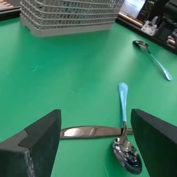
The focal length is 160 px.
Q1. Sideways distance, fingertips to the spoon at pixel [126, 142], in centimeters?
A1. Close to 5.0cm to the right.

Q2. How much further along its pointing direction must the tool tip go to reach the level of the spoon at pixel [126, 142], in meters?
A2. 0.088m in the pointing direction.

